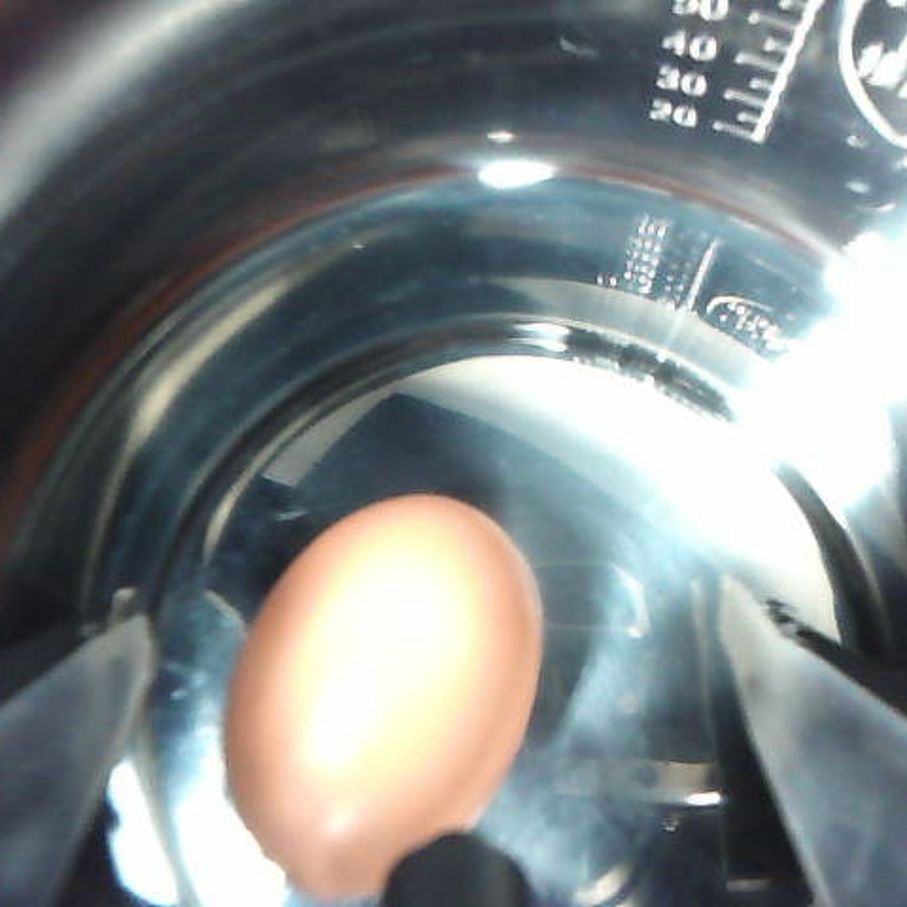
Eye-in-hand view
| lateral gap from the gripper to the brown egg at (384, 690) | 0.007 m to the left. |
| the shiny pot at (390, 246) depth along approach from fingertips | 0.030 m. |
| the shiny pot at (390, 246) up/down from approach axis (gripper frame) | 0.053 m up. |
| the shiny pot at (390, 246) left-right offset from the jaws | 0.008 m to the left. |
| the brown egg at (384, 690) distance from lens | 0.107 m. |
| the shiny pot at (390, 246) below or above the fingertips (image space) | Above. |
